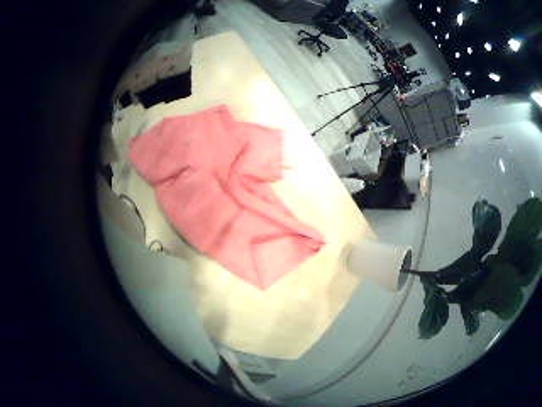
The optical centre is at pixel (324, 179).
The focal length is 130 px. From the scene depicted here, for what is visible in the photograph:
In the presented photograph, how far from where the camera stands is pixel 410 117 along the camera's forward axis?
145.4cm

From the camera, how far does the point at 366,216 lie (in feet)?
4.639

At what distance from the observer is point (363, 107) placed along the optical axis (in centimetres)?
176.9

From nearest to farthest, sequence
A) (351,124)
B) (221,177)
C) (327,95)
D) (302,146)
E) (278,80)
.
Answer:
1. (221,177)
2. (302,146)
3. (278,80)
4. (327,95)
5. (351,124)

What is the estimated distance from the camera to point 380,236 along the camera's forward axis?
3.578 ft

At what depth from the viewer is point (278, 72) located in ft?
3.575

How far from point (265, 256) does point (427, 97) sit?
2.098m

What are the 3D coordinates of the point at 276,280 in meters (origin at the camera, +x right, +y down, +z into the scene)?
(-0.131, 0.277, 0.276)

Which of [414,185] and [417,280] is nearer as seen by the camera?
[417,280]

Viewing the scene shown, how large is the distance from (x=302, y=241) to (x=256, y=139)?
295mm

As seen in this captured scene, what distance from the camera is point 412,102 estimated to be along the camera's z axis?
1300 mm

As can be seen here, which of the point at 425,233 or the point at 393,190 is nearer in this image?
the point at 425,233

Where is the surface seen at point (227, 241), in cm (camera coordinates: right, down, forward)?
(-21.4, 13.7, 21.8)

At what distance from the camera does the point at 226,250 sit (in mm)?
211

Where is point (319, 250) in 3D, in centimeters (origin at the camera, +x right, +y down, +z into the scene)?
(-1.7, 21.0, 34.7)

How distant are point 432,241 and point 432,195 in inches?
19.63

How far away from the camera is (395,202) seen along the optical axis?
1201mm

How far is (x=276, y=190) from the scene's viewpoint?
0.322 metres

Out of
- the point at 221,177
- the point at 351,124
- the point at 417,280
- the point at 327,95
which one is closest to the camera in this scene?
the point at 221,177

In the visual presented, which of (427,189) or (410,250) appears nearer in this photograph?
(410,250)

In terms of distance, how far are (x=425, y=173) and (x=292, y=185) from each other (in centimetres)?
115.7

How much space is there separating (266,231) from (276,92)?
413mm

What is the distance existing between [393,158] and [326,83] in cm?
137.0
